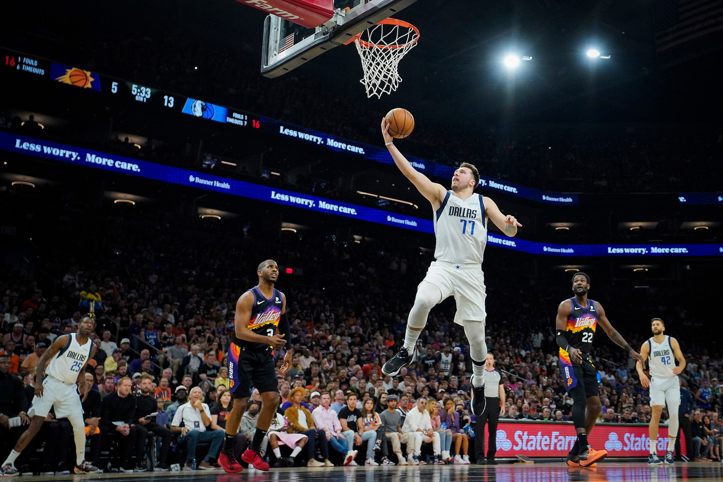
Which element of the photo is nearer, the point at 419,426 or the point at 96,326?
the point at 419,426

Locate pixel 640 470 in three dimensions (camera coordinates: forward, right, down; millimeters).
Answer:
(6809, 3109, 2553)

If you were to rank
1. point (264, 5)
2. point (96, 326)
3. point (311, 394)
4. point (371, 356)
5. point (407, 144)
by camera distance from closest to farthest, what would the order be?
1. point (264, 5)
2. point (311, 394)
3. point (96, 326)
4. point (371, 356)
5. point (407, 144)

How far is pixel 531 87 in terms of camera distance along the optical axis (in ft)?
109

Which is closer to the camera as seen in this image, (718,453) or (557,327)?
(557,327)

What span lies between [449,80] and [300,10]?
28.4m

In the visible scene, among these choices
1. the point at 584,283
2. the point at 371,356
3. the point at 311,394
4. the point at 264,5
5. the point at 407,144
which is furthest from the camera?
the point at 407,144

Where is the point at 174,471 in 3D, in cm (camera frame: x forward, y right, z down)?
(844, -259, 318)

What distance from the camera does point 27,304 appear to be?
13672 mm

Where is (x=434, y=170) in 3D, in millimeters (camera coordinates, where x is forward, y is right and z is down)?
(28453, 3383, -3293)

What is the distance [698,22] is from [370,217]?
47.1ft

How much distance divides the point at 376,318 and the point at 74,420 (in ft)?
50.5

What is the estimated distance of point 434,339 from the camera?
21.3 m

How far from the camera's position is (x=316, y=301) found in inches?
873

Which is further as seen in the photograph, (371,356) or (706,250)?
(706,250)

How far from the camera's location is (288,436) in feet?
31.4

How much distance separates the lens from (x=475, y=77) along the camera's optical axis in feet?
108

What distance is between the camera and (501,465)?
9289 millimetres

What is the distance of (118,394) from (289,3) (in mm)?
5754

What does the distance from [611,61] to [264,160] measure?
1763cm

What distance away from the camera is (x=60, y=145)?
20125 millimetres

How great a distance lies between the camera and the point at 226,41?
2942 cm

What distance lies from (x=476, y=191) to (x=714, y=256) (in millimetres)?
12607
